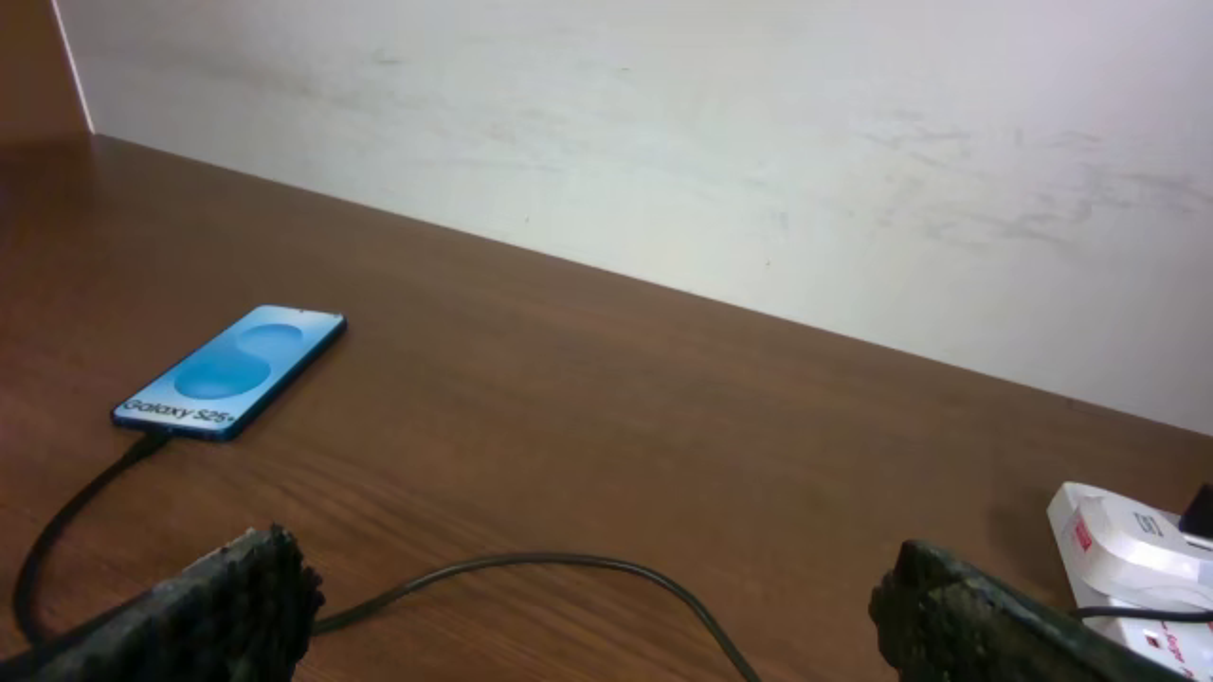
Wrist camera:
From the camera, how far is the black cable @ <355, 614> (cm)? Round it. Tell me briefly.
It's roughly 28 cm from the lens.
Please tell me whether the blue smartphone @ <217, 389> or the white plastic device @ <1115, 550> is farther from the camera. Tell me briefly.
The blue smartphone is further.
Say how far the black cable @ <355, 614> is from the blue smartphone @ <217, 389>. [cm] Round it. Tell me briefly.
About 20 cm, straight-line.
